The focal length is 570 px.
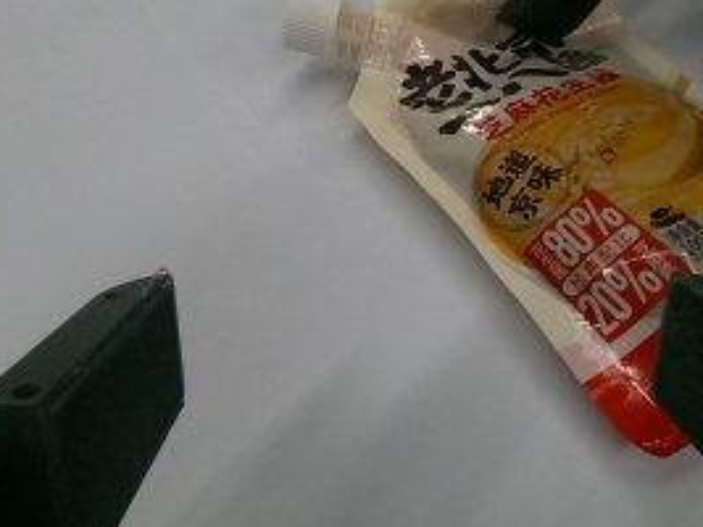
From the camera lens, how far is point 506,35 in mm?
183

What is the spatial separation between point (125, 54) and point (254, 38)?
4.9cm

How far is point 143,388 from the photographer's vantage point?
0.276ft

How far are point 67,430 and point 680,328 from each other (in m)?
0.086

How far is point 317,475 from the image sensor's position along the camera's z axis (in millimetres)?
127

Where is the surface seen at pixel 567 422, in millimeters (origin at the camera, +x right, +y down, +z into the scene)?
(49, 36, 127)

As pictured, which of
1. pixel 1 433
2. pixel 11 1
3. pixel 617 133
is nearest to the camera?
pixel 1 433

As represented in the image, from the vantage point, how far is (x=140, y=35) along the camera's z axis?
0.217 metres

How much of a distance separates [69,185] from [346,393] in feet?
0.371

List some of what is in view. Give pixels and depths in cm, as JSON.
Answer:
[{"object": "spouted peanut-butter pouch", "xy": [601, 201], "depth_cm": 13.3}]

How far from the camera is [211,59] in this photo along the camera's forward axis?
0.675 feet

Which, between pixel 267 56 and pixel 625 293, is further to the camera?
pixel 267 56

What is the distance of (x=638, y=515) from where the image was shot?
0.381 ft

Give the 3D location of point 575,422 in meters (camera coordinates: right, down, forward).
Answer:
(0.050, 0.036, 0.127)

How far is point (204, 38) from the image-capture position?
213mm

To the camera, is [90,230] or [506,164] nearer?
[506,164]

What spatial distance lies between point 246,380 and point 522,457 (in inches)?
2.63

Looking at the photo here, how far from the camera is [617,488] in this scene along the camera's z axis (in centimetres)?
11.9
